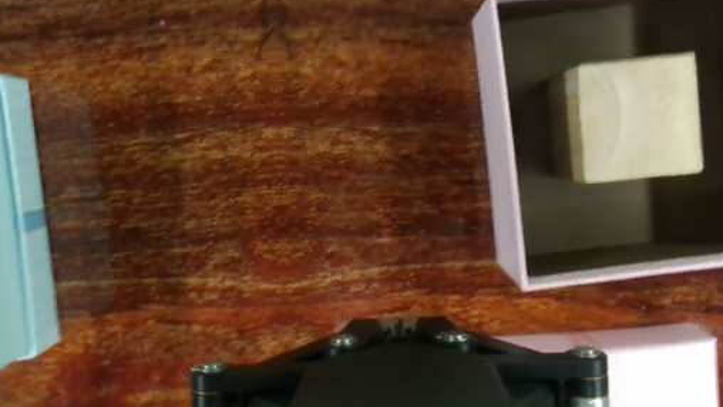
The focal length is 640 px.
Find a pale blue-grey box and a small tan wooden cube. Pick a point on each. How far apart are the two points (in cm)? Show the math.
Pale blue-grey box: at (2, 226), depth: about 33.3 cm
Small tan wooden cube: at (632, 117), depth: about 32.5 cm
Difference in the image plane: about 32.8 cm
Depth difference = 33.3 - 32.5 = 0.8 cm
Total distance = sqrt(difference in the image plane^2 + depth difference^2) = sqrt(32.8^2 + 0.8^2) = 32.8 cm
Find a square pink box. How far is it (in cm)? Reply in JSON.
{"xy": [497, 143], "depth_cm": 34.4}
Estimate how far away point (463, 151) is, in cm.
38.6
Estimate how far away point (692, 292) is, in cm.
39.4
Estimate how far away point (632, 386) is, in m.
0.359
